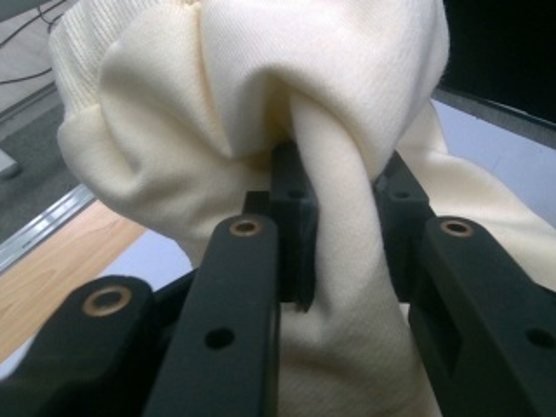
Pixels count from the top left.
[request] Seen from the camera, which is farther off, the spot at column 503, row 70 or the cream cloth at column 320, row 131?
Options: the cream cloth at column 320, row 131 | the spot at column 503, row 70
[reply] the spot at column 503, row 70
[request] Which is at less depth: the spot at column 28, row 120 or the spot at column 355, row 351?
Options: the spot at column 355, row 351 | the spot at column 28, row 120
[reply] the spot at column 355, row 351
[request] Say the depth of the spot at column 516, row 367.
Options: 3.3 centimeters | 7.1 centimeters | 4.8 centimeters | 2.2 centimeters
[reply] 4.8 centimeters
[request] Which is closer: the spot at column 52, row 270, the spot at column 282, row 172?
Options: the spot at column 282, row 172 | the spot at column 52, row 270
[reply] the spot at column 282, row 172
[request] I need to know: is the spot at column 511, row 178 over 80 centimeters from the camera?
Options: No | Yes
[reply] No
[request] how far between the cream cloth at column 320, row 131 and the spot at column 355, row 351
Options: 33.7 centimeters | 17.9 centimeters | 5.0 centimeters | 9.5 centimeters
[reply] 5.0 centimeters
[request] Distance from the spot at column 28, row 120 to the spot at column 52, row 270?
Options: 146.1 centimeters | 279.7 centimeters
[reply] 146.1 centimeters
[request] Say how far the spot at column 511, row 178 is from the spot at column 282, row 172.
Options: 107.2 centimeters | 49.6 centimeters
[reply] 49.6 centimeters
